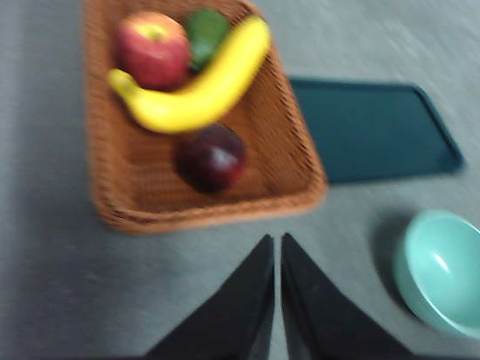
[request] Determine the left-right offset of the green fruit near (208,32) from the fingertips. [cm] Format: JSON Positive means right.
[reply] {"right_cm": -7.5}
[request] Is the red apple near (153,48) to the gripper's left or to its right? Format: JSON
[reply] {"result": "left"}
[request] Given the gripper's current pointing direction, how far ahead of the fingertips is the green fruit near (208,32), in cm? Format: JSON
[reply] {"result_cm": 33.4}
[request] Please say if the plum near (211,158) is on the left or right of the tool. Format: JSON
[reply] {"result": "left"}
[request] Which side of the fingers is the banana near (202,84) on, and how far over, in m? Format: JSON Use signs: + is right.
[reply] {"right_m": -0.076}
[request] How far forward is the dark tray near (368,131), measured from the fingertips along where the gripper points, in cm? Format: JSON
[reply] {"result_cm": 39.2}
